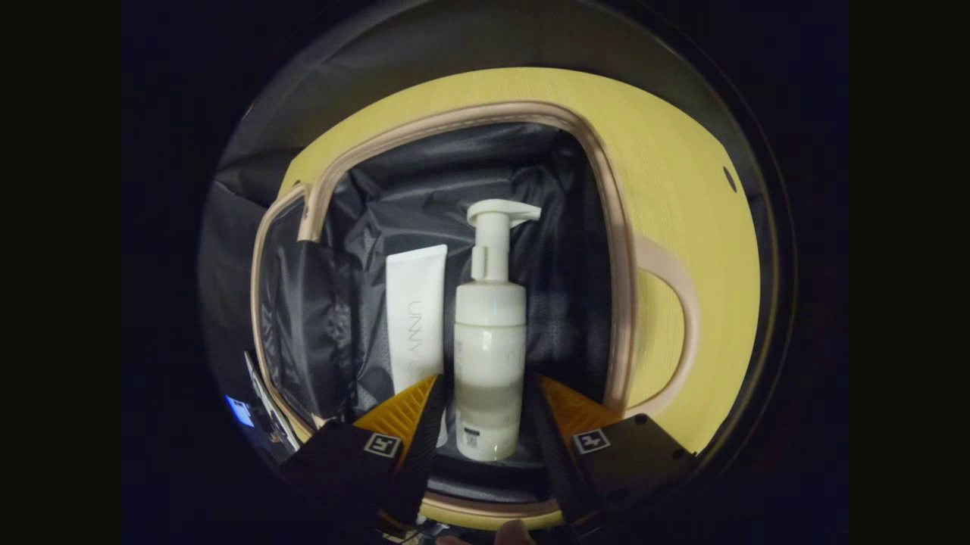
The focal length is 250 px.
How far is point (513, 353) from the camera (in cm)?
12.2
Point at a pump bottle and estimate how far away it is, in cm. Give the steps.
Location: (489, 356)
Endpoints: (454, 326), (526, 333)
Apparent span = sqrt((526 - 454)^2 + (333 - 326)^2) = 72 px
Physical span ≈ 3.7 cm
Depth = focal length * physical span / apparent span = 250 * 3.7 / 72 = 12.8 cm
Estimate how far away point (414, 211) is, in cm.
18.9
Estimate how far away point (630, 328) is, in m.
0.099
